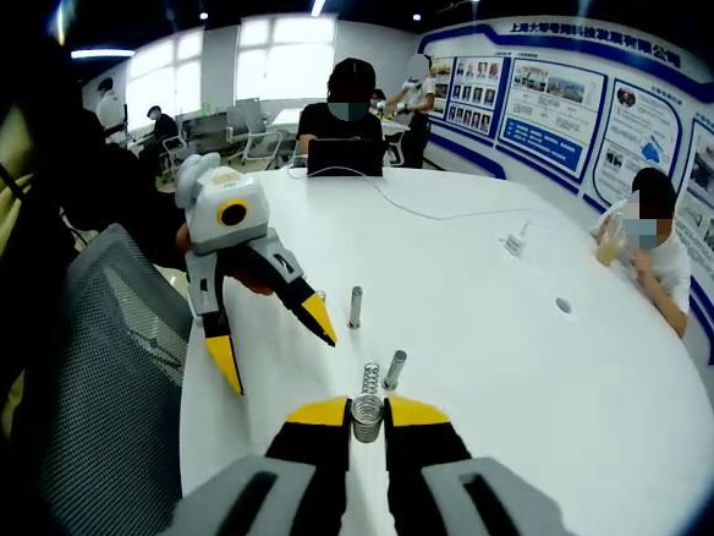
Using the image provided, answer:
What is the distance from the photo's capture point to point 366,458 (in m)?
0.185

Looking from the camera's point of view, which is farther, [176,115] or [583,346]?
[176,115]

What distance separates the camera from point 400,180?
0.750 m

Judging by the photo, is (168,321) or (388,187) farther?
(388,187)

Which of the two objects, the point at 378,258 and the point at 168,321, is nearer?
the point at 168,321

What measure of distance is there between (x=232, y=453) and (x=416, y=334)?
0.809ft

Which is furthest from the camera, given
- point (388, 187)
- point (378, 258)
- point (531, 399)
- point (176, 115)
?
point (176, 115)

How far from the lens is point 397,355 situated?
213 mm

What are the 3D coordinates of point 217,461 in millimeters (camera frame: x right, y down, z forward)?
(-132, 176, 160)

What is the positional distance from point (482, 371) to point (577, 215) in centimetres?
225.3

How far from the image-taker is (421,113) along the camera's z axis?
207.5 centimetres

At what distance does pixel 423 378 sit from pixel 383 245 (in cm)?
25.6

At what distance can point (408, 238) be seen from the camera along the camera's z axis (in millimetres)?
481

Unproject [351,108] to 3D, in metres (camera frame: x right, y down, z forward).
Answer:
(-0.028, -0.614, 0.856)

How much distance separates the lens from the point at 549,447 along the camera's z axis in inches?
6.81

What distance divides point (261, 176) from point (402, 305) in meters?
0.606

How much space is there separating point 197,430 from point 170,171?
4.415 metres

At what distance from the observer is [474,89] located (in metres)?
2.480

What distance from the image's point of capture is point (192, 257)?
7.99 inches

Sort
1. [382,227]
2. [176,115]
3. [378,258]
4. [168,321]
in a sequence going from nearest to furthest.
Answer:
[168,321] → [378,258] → [382,227] → [176,115]

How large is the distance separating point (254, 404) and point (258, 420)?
0.018 metres

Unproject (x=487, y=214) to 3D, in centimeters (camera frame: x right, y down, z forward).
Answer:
(35.0, -14.7, 62.5)

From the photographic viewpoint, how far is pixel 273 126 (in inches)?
72.87
